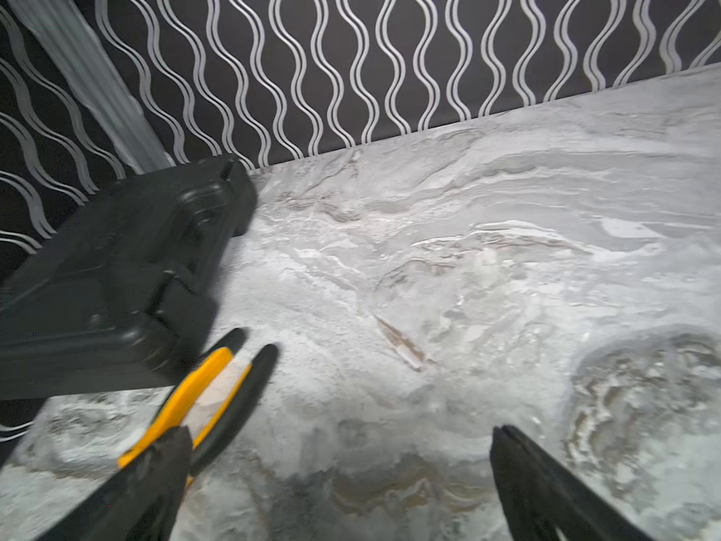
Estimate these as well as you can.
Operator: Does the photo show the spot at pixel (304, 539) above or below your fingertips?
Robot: below
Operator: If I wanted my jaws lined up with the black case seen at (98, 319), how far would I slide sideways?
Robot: left by 6.3 inches
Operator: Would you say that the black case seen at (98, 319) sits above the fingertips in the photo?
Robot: yes
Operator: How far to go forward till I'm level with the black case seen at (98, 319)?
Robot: 4.2 inches
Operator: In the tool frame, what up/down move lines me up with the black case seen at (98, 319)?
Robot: down by 1.3 inches
